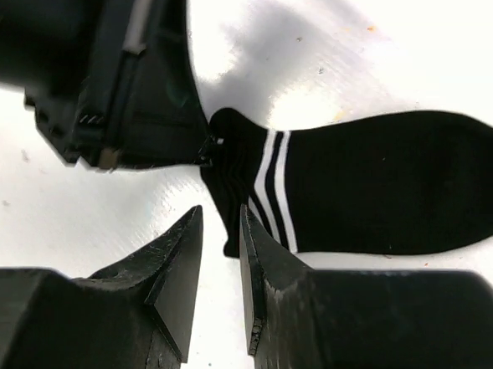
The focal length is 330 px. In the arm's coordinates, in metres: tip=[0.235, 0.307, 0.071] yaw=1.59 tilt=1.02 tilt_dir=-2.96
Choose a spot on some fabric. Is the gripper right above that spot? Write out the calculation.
Fabric: pixel (395, 184)
Spot straight below the gripper: (249, 216)
Error right in the image ≈ 0.085 m
Error up in the image ≈ 0.018 m
Image right, in the arm's axes = (cos(yaw), sin(yaw)) = (cos(1.59), sin(1.59)) = (-0.019, 1.000)
Image up, in the arm's axes = (-sin(yaw), cos(yaw)) = (-1.000, -0.019)
Move = error right × image right + error up × image up = 0.085 × (-0.019, 1.000) + 0.018 × (-1.000, -0.019) = (-0.020, 0.085) m
Goal = tip + move = (0.235, 0.307) + (-0.020, 0.085) = (0.215, 0.392) m
Length of the move = √((-0.020)² + 0.085²) = 0.087 m
Lined up (within 0.02 m)? 0.087 ≥ 0.02, so no
